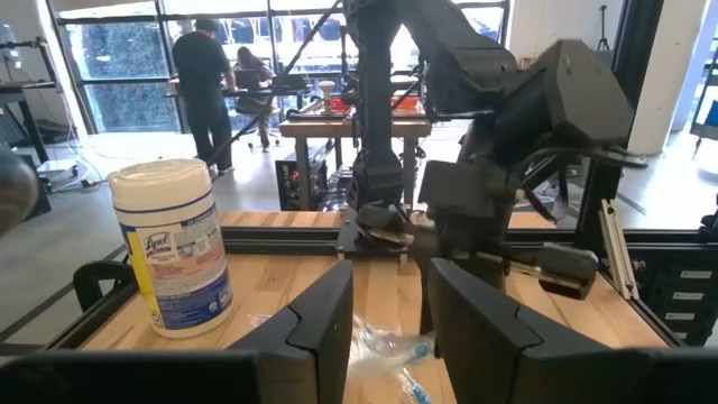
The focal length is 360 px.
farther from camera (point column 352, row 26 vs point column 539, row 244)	point column 539, row 244
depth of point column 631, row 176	335.4 centimetres
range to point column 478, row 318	7.2 centimetres
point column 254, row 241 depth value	66.9 centimetres
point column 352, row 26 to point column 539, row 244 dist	46.3 centimetres
